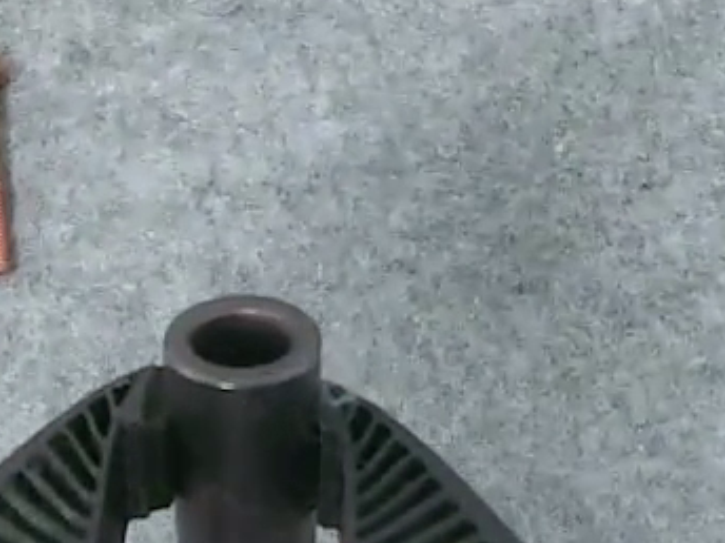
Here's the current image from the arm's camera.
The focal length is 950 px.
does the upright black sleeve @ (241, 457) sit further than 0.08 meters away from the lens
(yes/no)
Yes.
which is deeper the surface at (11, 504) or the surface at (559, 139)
The surface at (559, 139).
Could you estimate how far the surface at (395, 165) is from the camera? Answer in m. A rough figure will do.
0.31 meters.
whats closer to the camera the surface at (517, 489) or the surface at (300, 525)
The surface at (300, 525).
